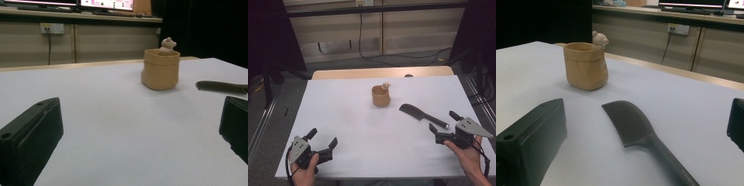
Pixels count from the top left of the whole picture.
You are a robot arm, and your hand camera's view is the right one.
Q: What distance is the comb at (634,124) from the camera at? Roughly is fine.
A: Estimated at 239 millimeters.
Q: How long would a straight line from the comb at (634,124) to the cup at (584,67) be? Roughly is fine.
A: That's roughly 144 millimeters.
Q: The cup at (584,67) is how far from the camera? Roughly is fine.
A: 310 millimeters.
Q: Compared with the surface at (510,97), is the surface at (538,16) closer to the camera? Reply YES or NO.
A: NO.
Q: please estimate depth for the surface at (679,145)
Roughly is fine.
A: It's about 212 millimeters away.
